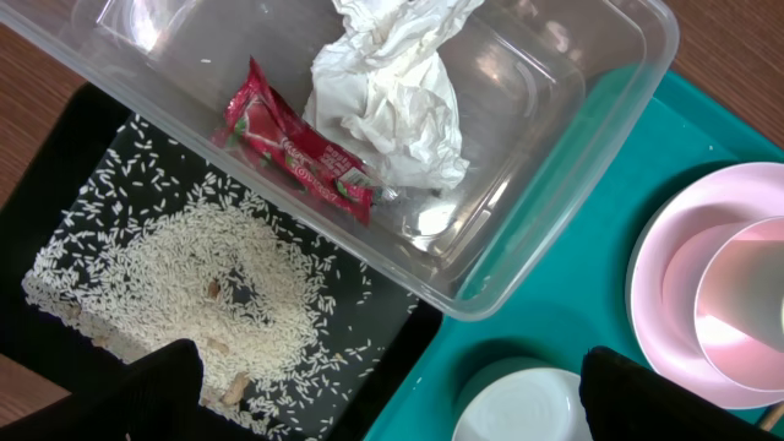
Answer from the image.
Query: Ignoring left-right and up-down, how far ahead of the fingers along the gripper's axis is the black tray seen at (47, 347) (inches)? A rough figure will do.
Result: The fingertips would come level with the black tray after a forward move of 6 inches.
Query: Is the red sauce packet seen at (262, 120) positioned to the left or right of the gripper in this frame?
Result: With the gripper as reference, the red sauce packet sits to the left.
Query: Based on this wrist cam shot, is the black tray left of where the TCP is now?
Result: yes
